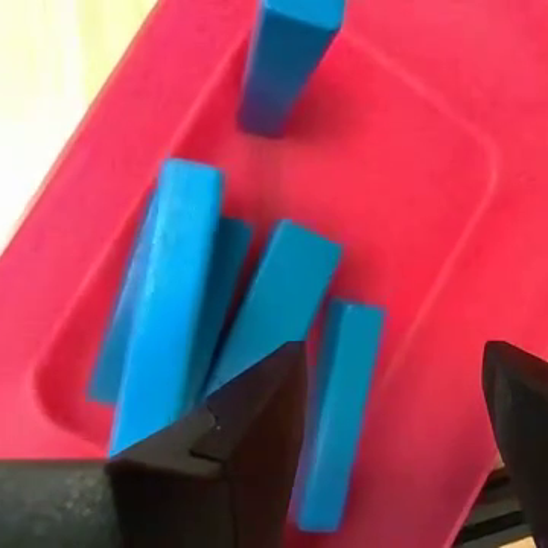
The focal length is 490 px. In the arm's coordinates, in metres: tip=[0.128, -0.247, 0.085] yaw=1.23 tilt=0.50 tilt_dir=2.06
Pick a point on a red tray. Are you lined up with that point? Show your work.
Red tray: pixel (460, 160)
Where the gripper would land: (319, 340)
Offset right in the picture ~ 0.061 m
Offset up in the picture ~ 0.066 m
Picture right, in the arm's axes = (cos(yaw), sin(yaw)) = (cos(1.23), sin(1.23)) = (0.334, 0.942)
Picture up, in the arm's axes = (-sin(yaw), cos(yaw)) = (-0.942, 0.334)
Move = offset right * picture right + offset up * picture up = 0.061 * (0.334, 0.942) + 0.066 * (-0.942, 0.334) = (-0.042, 0.080) m
Goal = tip + move = (0.128, -0.247) + (-0.042, 0.080) = (0.086, -0.167) m
Distance to move = sqrt((-0.042)**2 + 0.080**2) = 0.090 m
Lined up (within 0.02 m)? 0.090 >= 0.02, so no
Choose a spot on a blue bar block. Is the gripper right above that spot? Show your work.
Blue bar block: pixel (302, 256)
Where the gripper would land: (319, 340)
Offset right in the picture ~ -0.010 m
Offset up in the picture ~ 0.026 m
Picture right, in the arm's axes = (cos(yaw), sin(yaw)) = (cos(1.23), sin(1.23)) = (0.334, 0.942)
Picture up, in the arm's axes = (-sin(yaw), cos(yaw)) = (-0.942, 0.334)
Move = offset right * picture right + offset up * picture up = -0.010 * (0.334, 0.942) + 0.026 * (-0.942, 0.334) = (-0.028, -0.001) m
Goal = tip + move = (0.128, -0.247) + (-0.028, -0.001) = (0.100, -0.248) m
Distance to move = sqrt((-0.028)**2 + (-0.001)**2) = 0.028 m
Lined up (within 0.02 m)? 0.028 >= 0.02, so no
